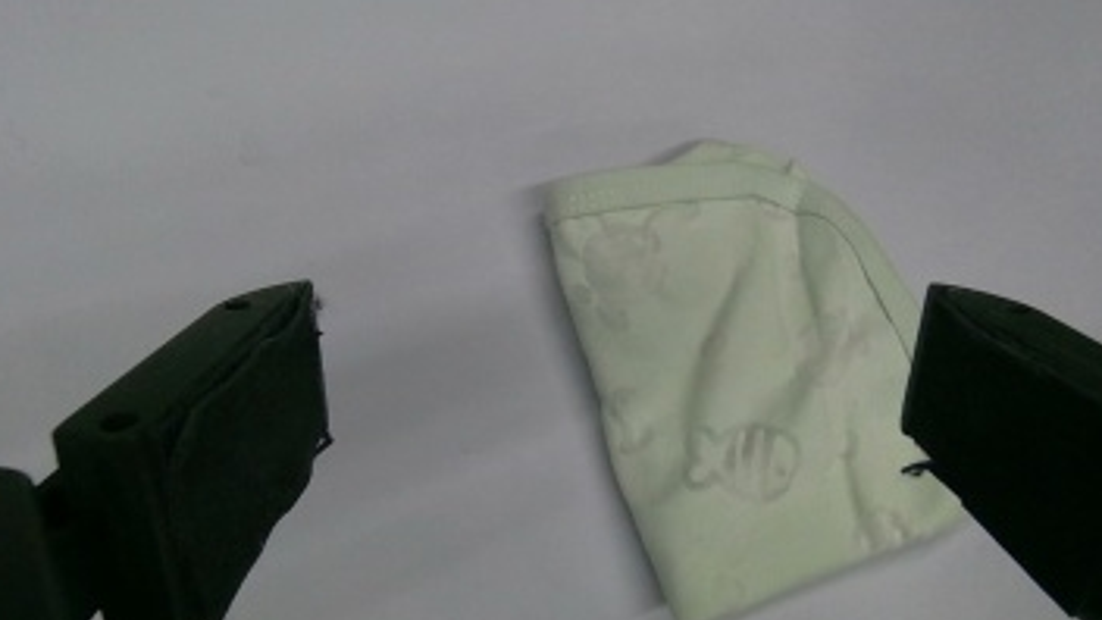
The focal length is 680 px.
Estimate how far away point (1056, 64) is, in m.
0.315
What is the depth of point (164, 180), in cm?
16.9
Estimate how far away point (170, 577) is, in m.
0.062
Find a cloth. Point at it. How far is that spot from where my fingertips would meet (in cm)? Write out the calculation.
Where the fingertips would meet: pixel (633, 328), depth ≈ 11.2 cm
Cloth: pixel (746, 308), depth ≈ 19.5 cm
Forward = object depth − fingertip depth = 19.5 − 11.2 = 8.3 cm
Right of the fingertips ≈ 4.0 cm
Down from the fingertips ≈ -0.4 cm
Total distance = √(forward² + right² + down²) = √(8.3² + 4.0² + (-0.4)²) = 9.2 cm
